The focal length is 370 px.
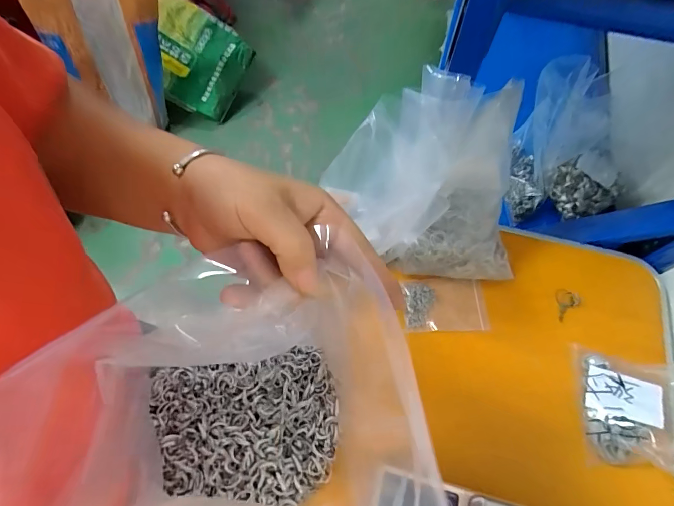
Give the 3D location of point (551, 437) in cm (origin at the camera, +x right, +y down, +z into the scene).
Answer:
(26.9, 23.1, 46.0)

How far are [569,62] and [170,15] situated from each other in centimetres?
200.9

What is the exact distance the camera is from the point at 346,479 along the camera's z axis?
42.9 centimetres

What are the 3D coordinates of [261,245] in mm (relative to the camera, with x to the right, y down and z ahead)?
(-41, -4, 198)

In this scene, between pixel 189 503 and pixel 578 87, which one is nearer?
pixel 189 503

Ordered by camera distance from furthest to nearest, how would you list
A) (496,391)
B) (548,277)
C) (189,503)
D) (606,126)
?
(606,126)
(548,277)
(496,391)
(189,503)

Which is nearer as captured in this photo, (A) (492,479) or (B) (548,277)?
(A) (492,479)

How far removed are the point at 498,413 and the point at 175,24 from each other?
228.4 centimetres

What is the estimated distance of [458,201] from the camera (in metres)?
0.484

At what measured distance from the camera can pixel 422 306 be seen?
531 mm

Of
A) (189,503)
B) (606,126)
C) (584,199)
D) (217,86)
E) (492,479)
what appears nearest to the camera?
(189,503)

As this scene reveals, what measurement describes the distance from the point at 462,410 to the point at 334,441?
17.9cm

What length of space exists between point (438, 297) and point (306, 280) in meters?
0.388

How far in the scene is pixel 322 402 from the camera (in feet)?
1.495

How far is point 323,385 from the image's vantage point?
0.465 metres

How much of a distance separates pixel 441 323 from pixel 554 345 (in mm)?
153

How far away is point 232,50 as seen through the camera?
1719mm

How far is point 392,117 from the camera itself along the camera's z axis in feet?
1.391

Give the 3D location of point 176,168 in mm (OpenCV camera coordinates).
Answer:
(-92, -48, 211)

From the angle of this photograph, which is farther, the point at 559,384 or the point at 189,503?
the point at 559,384

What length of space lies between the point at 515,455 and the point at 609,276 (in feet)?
0.946

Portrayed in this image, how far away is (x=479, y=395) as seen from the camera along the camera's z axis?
1.627 feet

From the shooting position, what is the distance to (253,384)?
0.431 m
